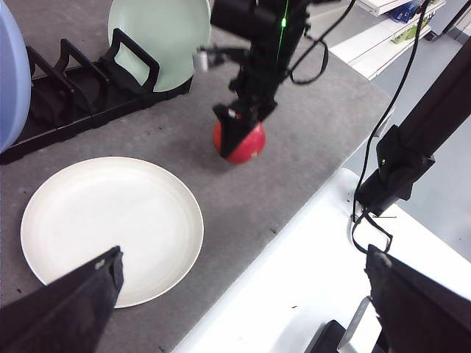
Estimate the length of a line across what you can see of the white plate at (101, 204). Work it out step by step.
Actual size ≈ 20.4 cm
Opposite edges: (29, 201), (197, 256)
Size in the image = √((197 − 29)² + (256 − 201)²) = 177 px
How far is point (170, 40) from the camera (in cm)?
56.0
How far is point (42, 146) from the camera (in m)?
0.456
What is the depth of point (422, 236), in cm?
60.8
